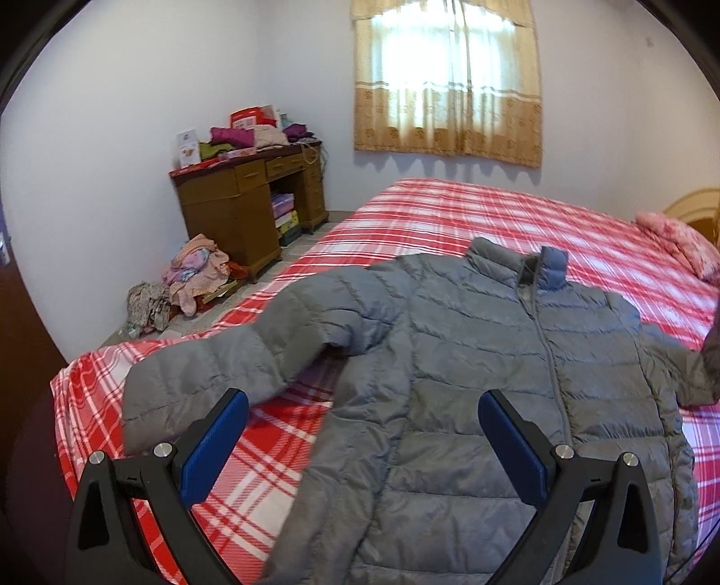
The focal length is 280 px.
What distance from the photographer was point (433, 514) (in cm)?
15.3

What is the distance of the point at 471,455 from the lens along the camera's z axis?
7.21 inches

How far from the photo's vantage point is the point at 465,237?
593 mm

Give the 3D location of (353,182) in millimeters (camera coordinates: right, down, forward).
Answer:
(-68, -1075, 2190)

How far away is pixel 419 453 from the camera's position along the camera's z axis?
0.193 metres

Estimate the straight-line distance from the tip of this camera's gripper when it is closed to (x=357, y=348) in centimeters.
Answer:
13.4

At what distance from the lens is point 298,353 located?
249 millimetres

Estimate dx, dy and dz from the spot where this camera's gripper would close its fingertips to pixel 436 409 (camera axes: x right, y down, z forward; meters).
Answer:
(0.064, 0.051, 0.092)

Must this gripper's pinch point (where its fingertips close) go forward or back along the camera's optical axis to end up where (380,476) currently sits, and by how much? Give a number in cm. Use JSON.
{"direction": "forward", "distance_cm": 5.0}

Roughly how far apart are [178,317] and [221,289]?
0.319 meters

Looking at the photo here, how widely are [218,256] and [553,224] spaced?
1.688 metres

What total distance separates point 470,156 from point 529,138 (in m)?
0.506

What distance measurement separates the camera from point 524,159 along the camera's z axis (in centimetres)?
158.1

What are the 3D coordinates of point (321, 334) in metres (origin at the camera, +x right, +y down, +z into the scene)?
(-0.037, 0.023, 0.248)

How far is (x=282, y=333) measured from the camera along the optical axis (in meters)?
0.274

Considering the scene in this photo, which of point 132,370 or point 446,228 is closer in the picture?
point 132,370

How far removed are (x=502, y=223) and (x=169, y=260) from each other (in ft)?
6.031

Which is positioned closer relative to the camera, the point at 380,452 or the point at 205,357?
the point at 380,452

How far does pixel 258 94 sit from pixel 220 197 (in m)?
1.244

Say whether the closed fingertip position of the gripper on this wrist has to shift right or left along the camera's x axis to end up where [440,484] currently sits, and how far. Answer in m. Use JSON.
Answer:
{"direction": "right", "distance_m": 0.058}

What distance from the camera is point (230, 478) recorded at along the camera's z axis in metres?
0.186

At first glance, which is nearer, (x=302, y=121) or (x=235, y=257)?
(x=235, y=257)

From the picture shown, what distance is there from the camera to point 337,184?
7.354 ft

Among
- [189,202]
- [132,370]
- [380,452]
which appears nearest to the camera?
[380,452]

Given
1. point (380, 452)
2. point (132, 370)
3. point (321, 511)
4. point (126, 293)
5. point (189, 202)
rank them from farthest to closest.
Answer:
point (189, 202) → point (126, 293) → point (132, 370) → point (380, 452) → point (321, 511)

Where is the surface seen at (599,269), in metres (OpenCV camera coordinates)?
(0.566, -0.095, 0.478)

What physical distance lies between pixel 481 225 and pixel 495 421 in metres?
0.701
